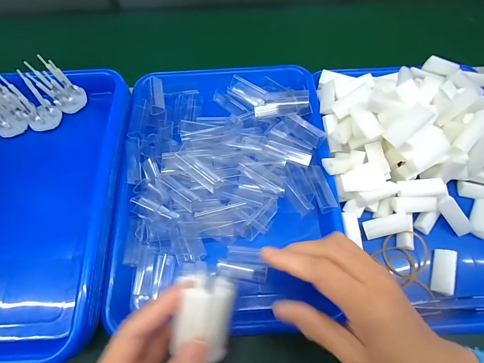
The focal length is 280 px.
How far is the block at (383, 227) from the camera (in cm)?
31.3
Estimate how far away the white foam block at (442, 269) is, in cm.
29.9
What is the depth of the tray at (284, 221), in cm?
34.4
